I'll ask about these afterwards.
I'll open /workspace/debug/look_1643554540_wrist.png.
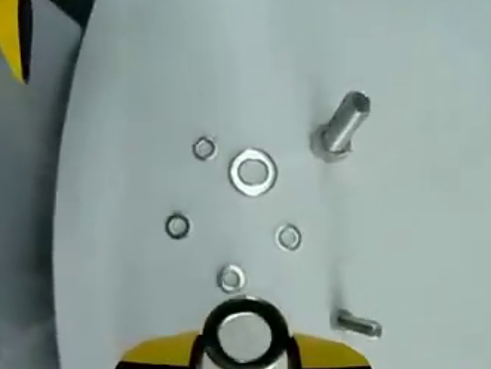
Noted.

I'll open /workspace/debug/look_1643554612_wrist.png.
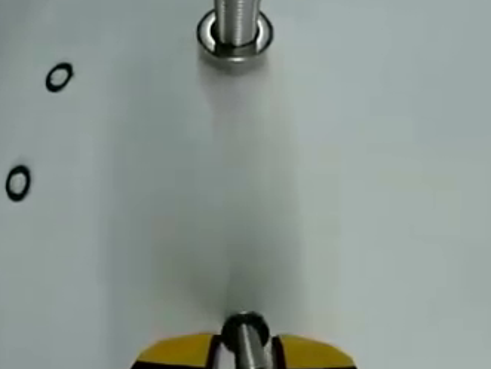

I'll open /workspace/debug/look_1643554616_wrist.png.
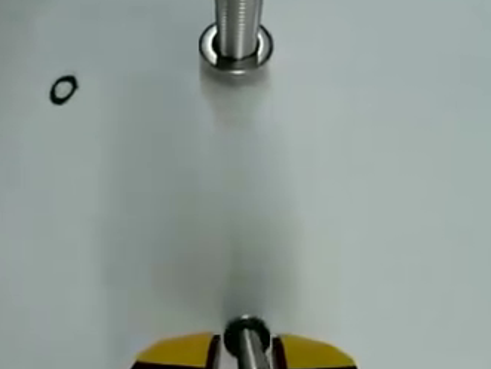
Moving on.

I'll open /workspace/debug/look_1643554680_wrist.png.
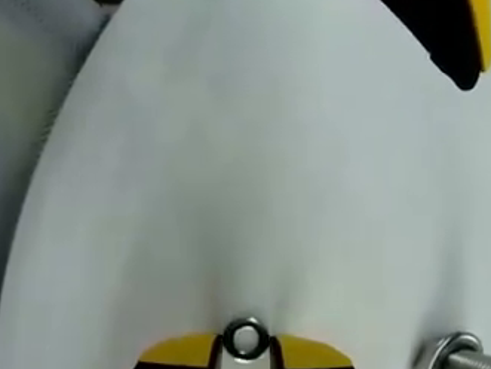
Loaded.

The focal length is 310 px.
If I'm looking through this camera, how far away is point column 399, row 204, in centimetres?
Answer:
13.9
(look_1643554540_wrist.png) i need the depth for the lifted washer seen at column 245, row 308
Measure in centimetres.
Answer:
12.6
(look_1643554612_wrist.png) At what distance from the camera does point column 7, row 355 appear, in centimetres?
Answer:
11.5
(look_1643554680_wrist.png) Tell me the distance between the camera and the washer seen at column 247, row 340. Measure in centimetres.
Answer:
11.9
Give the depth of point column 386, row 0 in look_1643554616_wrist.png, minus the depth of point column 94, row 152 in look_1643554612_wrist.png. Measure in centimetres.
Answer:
4.0
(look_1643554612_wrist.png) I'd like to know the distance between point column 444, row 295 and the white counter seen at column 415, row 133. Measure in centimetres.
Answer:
8.6
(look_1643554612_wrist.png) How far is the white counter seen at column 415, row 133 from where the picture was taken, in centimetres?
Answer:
14.9
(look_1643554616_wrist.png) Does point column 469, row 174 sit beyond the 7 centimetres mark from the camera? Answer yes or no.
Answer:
yes
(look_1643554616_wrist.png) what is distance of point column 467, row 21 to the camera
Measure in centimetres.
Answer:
18.4
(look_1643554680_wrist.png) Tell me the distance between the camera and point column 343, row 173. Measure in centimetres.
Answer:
14.2
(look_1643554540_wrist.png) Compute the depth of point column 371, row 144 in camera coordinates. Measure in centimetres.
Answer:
25.1
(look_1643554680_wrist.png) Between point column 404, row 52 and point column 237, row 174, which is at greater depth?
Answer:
point column 404, row 52
